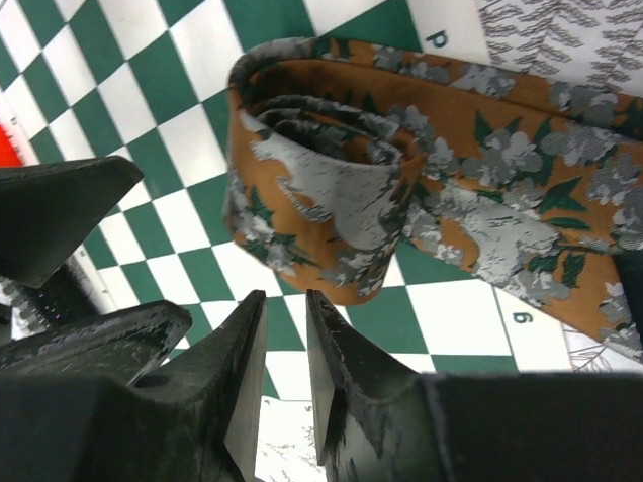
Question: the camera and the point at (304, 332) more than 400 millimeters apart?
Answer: no

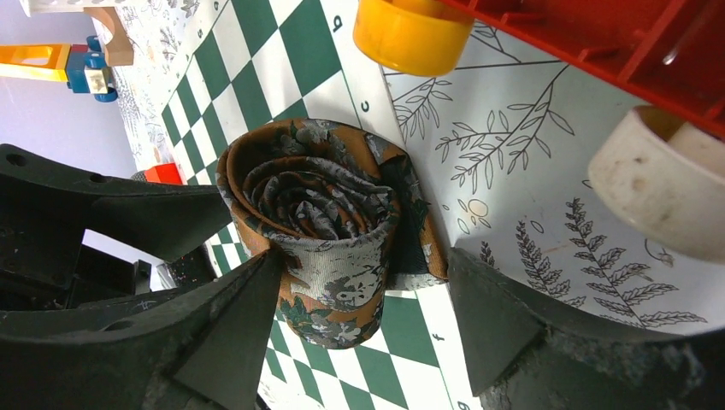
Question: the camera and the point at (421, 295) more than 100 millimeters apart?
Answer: yes

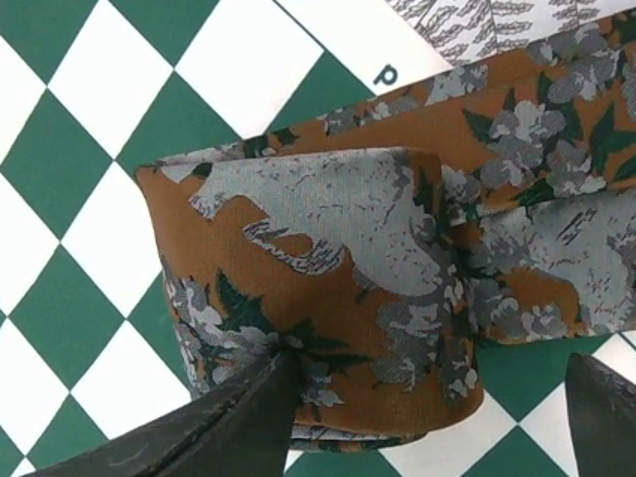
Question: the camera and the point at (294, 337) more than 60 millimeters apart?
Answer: yes

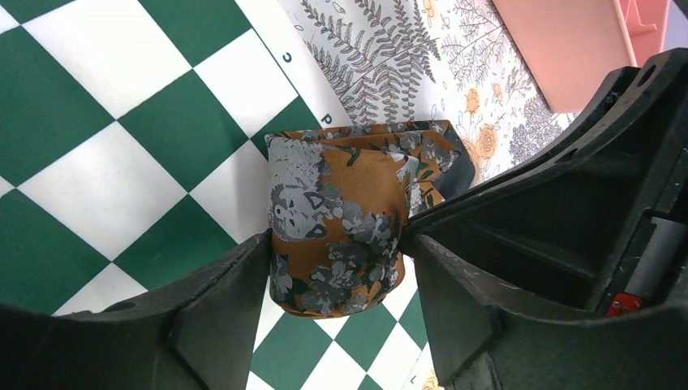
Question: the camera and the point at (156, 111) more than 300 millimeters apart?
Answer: no

